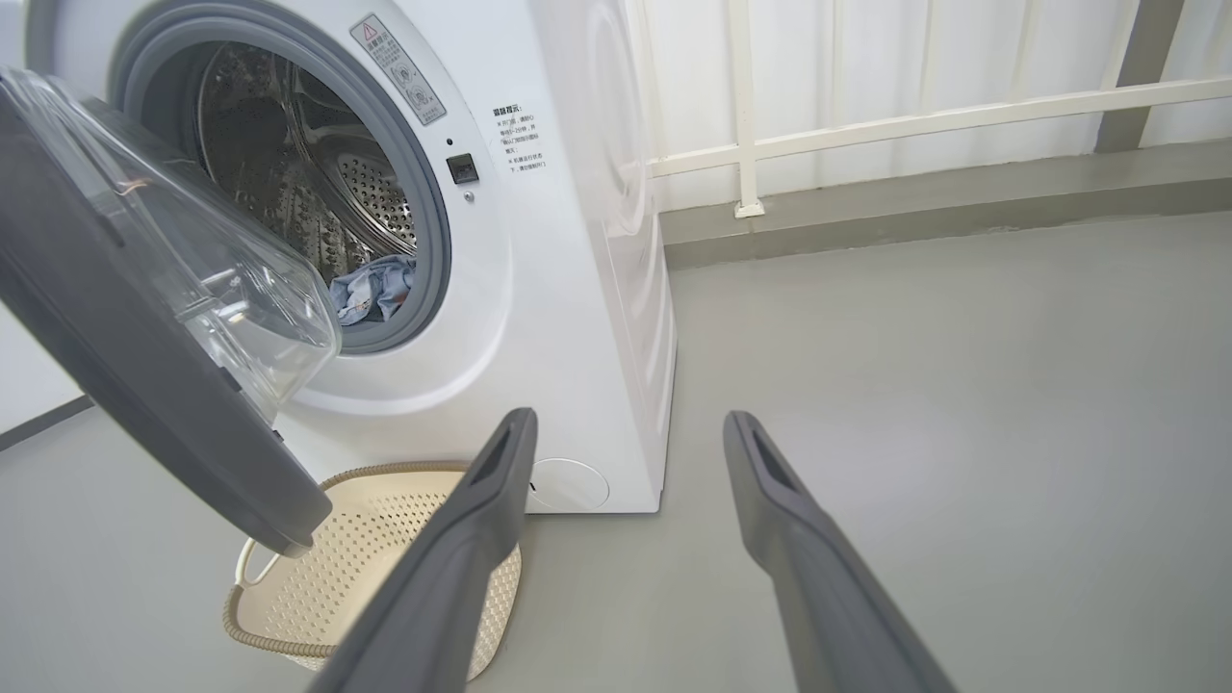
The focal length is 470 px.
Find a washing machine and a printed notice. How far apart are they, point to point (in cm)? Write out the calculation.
Washing machine: pixel (412, 128), depth ~ 37.0 cm
Printed notice: pixel (520, 145), depth ~ 34.9 cm
Offset across the image ~ 9.4 cm
Depth offset = 37.0 - 34.9 = 2.1 cm
Distance = sqrt(offset across the image**2 + depth offset**2) = sqrt(9.4**2 + 2.1**2) = 9.6 cm
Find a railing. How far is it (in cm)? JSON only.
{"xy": [1114, 97], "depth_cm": 93.6}
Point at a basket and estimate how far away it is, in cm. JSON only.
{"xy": [293, 609], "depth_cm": 53.0}
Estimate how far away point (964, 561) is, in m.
0.463
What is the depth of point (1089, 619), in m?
0.391
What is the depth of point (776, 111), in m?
1.081
